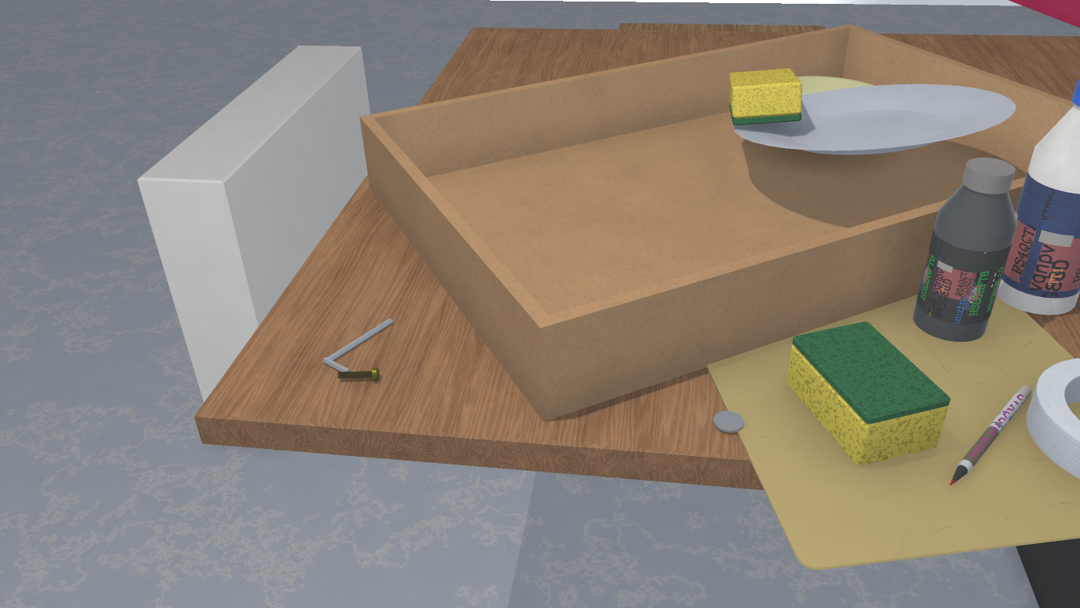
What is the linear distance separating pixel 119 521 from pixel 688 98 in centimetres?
144.3

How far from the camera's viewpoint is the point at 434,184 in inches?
34.92

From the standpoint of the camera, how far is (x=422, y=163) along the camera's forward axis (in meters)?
0.891

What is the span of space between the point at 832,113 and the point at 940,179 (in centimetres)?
12.2

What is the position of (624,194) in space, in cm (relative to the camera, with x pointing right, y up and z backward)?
(8.1, 10.6, -85.7)

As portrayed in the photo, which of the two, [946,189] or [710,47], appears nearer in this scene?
[946,189]

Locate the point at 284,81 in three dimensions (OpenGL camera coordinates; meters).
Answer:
(-0.587, 0.511, -2.045)

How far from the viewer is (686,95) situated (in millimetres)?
991

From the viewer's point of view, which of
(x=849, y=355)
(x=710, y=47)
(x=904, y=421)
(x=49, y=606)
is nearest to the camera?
(x=904, y=421)

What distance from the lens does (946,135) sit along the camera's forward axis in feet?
2.424

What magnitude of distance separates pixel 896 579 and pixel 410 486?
0.949 meters

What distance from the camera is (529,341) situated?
56.9 cm

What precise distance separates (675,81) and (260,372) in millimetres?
566

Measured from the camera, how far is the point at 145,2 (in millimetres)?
5242

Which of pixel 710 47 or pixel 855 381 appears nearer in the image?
pixel 855 381

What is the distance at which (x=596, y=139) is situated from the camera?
967 mm

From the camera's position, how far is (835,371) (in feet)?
1.818
